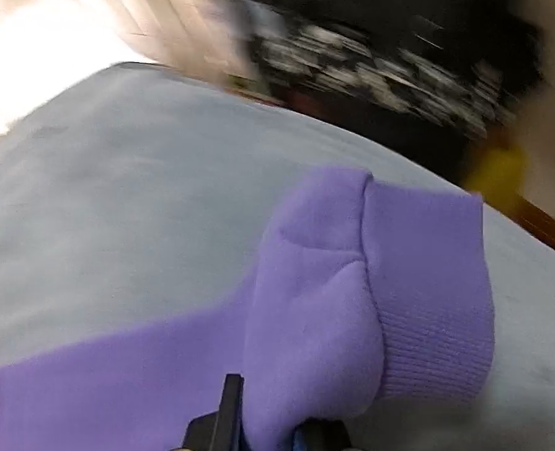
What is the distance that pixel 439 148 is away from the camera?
57.0cm

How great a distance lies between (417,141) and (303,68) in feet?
0.892

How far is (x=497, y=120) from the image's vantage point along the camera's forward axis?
1.964 ft

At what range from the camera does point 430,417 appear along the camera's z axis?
0.531 feet

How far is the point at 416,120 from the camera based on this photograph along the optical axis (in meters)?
0.550

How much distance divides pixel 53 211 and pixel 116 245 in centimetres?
18.5

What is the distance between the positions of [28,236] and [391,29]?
62.9 cm

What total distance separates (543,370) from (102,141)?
60.3cm

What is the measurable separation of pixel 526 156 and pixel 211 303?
2.554 ft

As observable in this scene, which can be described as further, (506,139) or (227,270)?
(506,139)

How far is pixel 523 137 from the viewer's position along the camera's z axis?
27.30 inches

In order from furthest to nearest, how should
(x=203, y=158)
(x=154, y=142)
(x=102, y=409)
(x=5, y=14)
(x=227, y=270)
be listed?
(x=5, y=14) → (x=154, y=142) → (x=203, y=158) → (x=227, y=270) → (x=102, y=409)

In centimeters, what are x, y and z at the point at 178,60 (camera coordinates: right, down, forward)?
(-30.3, -53.1, 109.8)

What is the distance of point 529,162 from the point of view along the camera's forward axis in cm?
71.6

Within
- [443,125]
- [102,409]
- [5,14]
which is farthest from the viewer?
[5,14]

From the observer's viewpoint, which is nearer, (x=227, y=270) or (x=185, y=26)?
(x=227, y=270)

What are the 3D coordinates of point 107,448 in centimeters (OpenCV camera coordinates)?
(-11.0, 13.9, 19.5)

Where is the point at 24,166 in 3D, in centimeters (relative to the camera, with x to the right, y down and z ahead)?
(-49.4, -13.6, 62.8)

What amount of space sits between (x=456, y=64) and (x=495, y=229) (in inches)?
16.21

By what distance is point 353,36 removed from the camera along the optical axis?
2.107ft

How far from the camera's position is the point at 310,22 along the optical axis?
0.722m

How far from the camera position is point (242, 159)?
372mm
